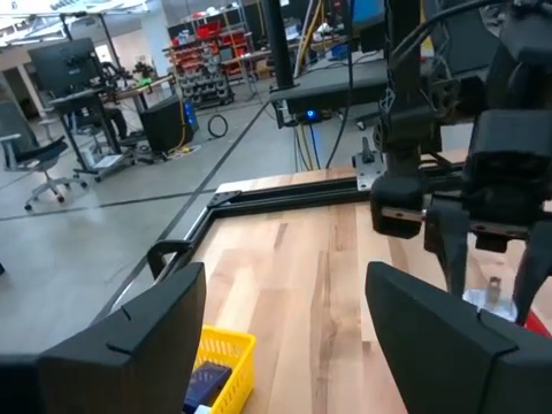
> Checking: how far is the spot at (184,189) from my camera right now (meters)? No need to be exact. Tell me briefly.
Approximately 3.3 meters.
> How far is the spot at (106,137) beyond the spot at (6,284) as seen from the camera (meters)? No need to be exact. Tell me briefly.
1.7 meters more distance.
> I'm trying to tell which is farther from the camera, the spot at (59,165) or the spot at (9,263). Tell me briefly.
The spot at (59,165) is deeper.
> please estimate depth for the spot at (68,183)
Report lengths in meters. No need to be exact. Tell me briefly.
3.9 meters.
